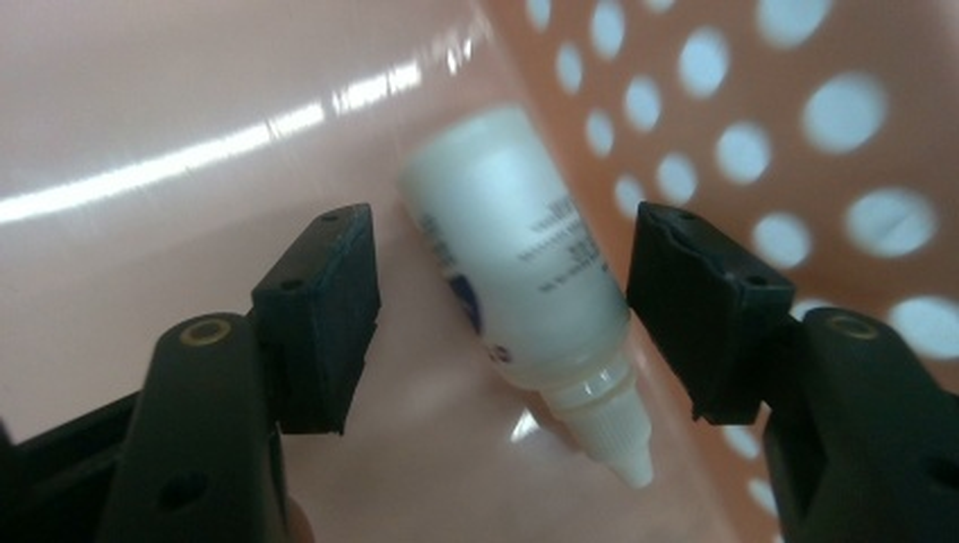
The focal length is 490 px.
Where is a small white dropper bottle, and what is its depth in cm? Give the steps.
Pixel: (521, 272)
Edges: (450, 127), (642, 486)
Apparent size = √((642 - 450)² + (486 - 127)²) = 407 px
Real size ≈ 8.2 cm
Distance from the camera = focal length · real size / apparent size = 490 · 8.2 / 407 = 9.9 cm
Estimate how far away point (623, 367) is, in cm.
9.5
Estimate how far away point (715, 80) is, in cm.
7.5
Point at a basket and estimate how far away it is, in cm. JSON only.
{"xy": [792, 102], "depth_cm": 6.7}
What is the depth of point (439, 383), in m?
0.116
